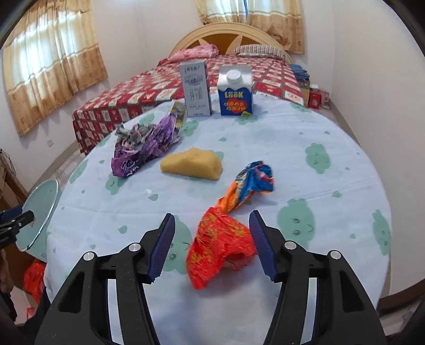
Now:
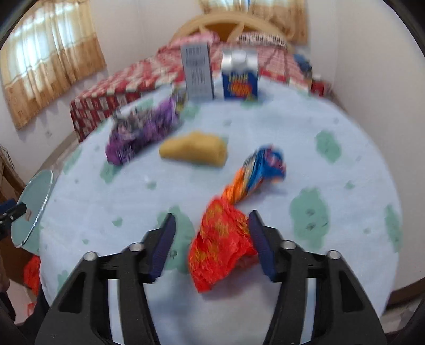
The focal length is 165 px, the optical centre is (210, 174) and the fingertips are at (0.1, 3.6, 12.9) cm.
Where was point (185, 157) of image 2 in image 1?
[183, 171]
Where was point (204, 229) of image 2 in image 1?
[200, 235]
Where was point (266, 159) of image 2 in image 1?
[257, 172]
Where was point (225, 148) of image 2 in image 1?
[219, 164]
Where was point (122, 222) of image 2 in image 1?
[126, 229]
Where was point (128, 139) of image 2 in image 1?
[130, 153]
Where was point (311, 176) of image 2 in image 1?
[299, 187]
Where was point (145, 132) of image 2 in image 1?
[147, 147]
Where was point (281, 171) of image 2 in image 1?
[271, 183]
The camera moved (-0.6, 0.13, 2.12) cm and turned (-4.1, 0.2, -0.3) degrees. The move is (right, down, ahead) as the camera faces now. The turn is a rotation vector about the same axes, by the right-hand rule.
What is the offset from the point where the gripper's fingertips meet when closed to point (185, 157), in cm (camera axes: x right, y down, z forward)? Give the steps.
In image 1: (183, 171)
Lens distortion: small
With the camera's turn undone = (183, 171) rotated by (4.1, -0.2, 0.3) degrees = (182, 159)
Disparity in x = 182 − 185 = -3 px, too small to triangulate
Estimated depth ≈ 20.2 cm
Right of the camera = (x − centre x) × depth ÷ focal length = (185 − 210) × 20.2 ÷ 165 = -3.1 cm
Down from the camera = (y − centre y) × depth ÷ focal length = (157 − 174) × 20.2 ÷ 165 = -2.1 cm
From the fingertips = (right, down, depth) − fingertips = (-3.1, -2.1, 20.2) − (0.1, 3.6, 12.9) = (-3.2, -5.7, 7.3) cm
Is that point where the fingertips would close? no
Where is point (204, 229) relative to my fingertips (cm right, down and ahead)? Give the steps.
In image 1: (200, 235)
Lens distortion: small
With the camera's turn undone = (200, 235) rotated by (4.1, -0.2, 0.3) degrees = (199, 222)
Disparity in y = 222 − 229 = -7 px, too small to triangulate
Estimated depth ≈ 12.0 cm
Right of the camera ≈ -0.4 cm
Down from the camera ≈ 4.2 cm
From the fingertips = (right, down, depth) − fingertips = (-0.4, 4.2, 12.0) − (0.1, 3.6, 12.9) = (-0.5, 0.6, -0.9) cm
Is that point where the fingertips would close? yes
